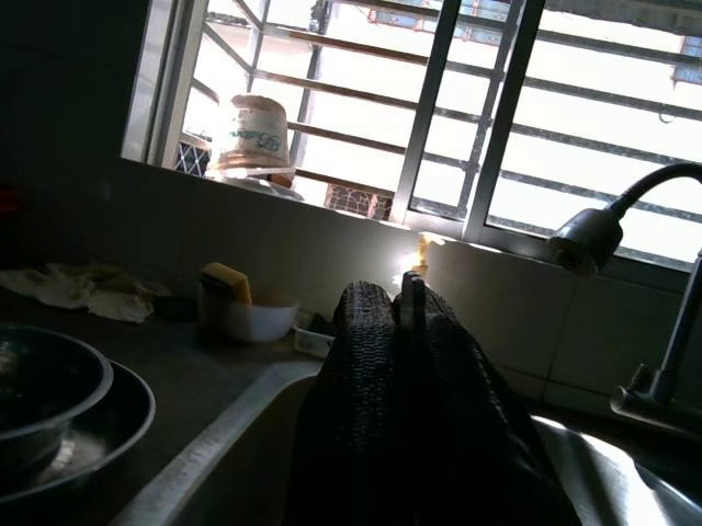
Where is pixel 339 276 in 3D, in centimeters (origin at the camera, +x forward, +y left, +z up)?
(66.2, 2.0, -2.9)

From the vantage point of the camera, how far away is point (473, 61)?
742 mm

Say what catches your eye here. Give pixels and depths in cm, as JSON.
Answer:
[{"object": "tap", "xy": [614, 219], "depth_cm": 38.5}]

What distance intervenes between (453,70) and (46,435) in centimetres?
73.1

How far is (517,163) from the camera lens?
2.366 ft

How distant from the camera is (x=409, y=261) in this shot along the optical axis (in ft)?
2.133

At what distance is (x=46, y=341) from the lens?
1.051 ft

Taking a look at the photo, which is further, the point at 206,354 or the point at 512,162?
the point at 512,162

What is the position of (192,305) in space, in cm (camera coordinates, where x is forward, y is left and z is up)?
(64.2, 23.2, -6.9)

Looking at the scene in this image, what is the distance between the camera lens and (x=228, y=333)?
1.839 ft

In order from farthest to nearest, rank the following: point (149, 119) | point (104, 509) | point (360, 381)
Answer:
point (149, 119) → point (104, 509) → point (360, 381)

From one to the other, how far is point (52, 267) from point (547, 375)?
2.383 feet

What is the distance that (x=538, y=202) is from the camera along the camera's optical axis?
0.723 m

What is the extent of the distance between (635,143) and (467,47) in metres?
0.314

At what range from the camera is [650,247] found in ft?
2.324

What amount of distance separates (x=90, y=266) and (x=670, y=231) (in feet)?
3.009

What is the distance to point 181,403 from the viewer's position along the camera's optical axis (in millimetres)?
383

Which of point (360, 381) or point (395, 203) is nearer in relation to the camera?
point (360, 381)
